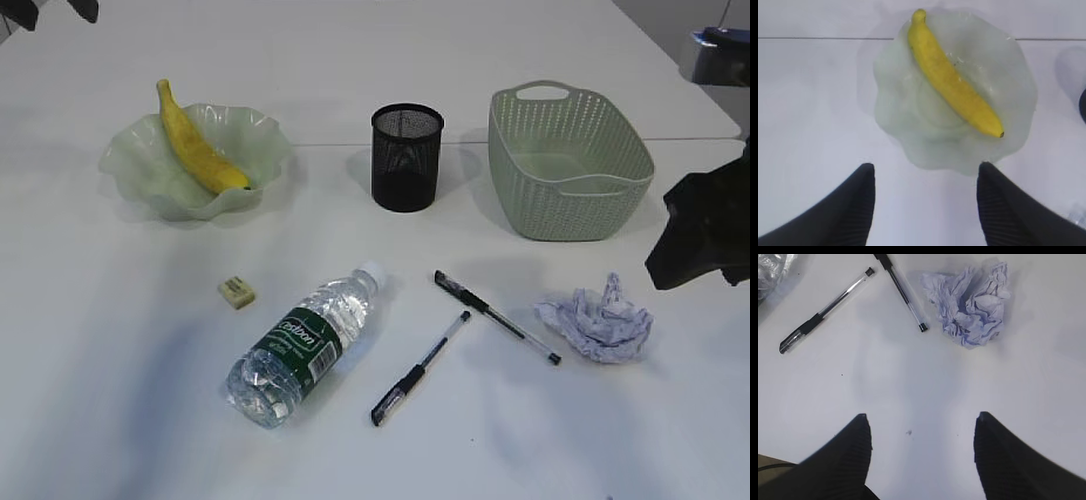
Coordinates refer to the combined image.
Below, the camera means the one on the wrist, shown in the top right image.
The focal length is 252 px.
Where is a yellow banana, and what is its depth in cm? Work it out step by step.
Location: (952, 81)
Endpoints: (911, 22), (988, 135)
Apparent size = sqrt((988 - 911)**2 + (135 - 22)**2) = 137 px
Real size ~ 18.2 cm
Distance = focal length * real size / apparent size = 252 * 18.2 / 137 = 33.5 cm
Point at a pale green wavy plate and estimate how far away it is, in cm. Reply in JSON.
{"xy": [896, 117], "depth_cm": 34.9}
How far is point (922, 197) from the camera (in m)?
0.34
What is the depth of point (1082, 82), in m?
0.39
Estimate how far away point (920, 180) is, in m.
0.34
